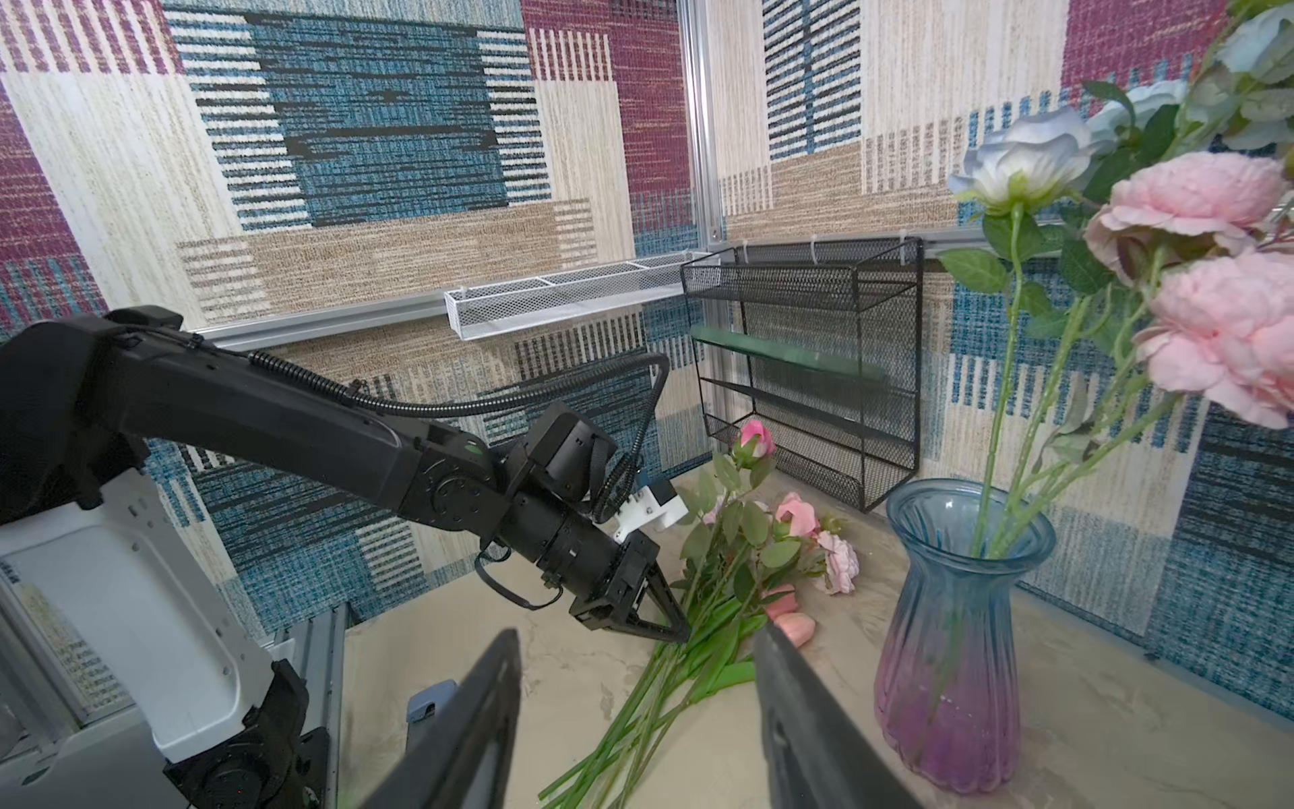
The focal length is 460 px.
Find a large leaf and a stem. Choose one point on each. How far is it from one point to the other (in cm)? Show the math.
Large leaf: at (972, 265), depth: about 36.7 cm
Stem: at (1018, 212), depth: about 35.6 cm
Offset across the image: about 4.5 cm
Depth offset = 36.7 - 35.6 = 1.1 cm
Distance = sqrt(offset across the image^2 + depth offset^2) = sqrt(4.5^2 + 1.1^2) = 4.6 cm
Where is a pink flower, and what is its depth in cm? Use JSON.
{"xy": [842, 560], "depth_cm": 56.3}
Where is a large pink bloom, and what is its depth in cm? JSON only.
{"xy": [1170, 203], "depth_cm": 24.8}
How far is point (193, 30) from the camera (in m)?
0.50
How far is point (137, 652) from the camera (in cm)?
31.1
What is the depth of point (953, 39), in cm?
48.1
